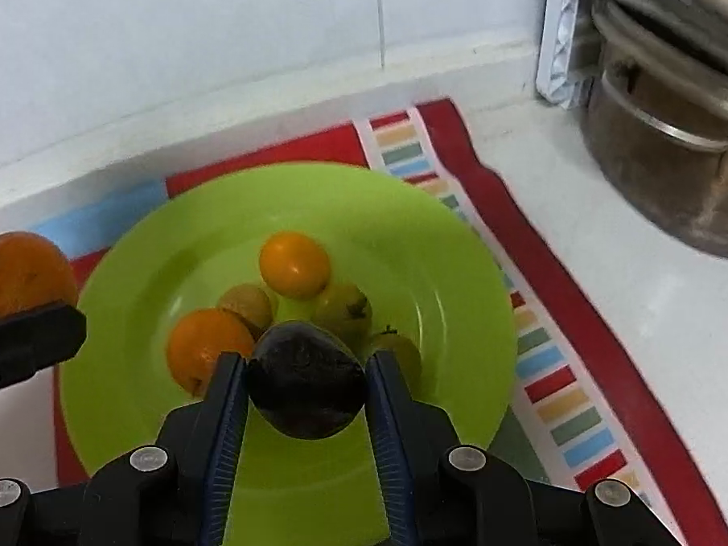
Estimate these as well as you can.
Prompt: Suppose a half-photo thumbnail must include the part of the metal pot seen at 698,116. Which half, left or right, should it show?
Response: Right

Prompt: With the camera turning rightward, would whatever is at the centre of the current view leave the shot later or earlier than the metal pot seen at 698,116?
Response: Earlier

